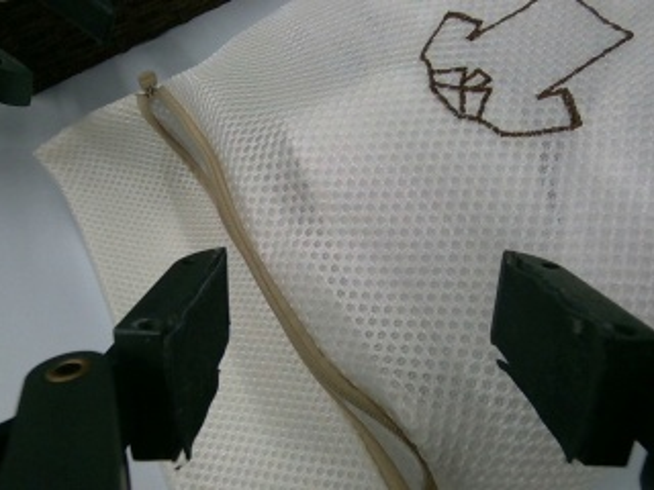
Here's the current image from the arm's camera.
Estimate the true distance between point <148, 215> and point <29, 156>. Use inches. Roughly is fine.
5 inches
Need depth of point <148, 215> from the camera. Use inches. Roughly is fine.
10 inches
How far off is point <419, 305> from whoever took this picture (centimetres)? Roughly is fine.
14 centimetres
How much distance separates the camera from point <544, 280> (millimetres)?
84 millimetres
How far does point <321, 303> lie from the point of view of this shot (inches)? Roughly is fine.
6 inches
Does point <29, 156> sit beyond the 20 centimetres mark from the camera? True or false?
true
